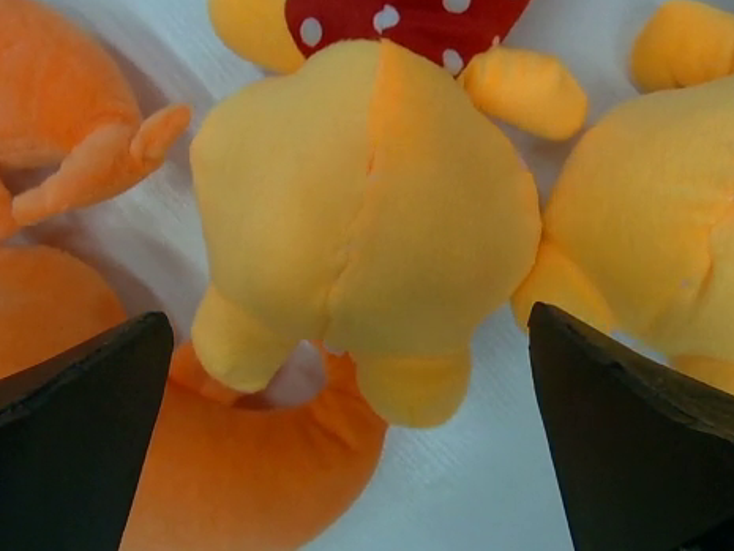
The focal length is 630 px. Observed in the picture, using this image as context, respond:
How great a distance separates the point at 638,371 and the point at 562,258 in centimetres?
9.7

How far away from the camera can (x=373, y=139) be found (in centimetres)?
15.9

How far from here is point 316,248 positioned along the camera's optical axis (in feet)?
0.546

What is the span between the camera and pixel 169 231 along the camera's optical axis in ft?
0.853

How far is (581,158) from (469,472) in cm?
14.4

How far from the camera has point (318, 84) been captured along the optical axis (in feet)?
0.556

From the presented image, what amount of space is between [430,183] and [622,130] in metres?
0.070

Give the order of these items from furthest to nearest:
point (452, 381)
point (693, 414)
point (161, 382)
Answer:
point (452, 381) → point (161, 382) → point (693, 414)

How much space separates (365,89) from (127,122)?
0.096 meters

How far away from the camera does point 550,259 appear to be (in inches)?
7.65

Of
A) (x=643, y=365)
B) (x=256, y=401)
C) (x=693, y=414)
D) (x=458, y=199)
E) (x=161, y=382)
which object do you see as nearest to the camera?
(x=693, y=414)

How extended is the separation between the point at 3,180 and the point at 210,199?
0.310ft

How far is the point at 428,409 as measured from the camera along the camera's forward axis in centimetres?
19.5

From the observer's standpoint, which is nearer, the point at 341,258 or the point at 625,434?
the point at 625,434

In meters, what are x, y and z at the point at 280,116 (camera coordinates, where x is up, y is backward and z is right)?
(0.045, -0.176, -0.025)

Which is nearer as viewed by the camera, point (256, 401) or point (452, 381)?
point (452, 381)

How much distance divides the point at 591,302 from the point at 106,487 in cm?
14.0

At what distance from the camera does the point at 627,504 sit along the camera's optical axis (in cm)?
9.4

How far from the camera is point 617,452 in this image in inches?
3.82

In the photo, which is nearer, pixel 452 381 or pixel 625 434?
pixel 625 434

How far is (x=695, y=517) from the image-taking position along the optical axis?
0.244ft

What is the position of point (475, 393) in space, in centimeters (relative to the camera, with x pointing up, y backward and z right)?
(-4.9, -26.1, 4.5)

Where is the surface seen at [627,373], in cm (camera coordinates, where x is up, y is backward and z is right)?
(-1.5, -9.9, 4.1)
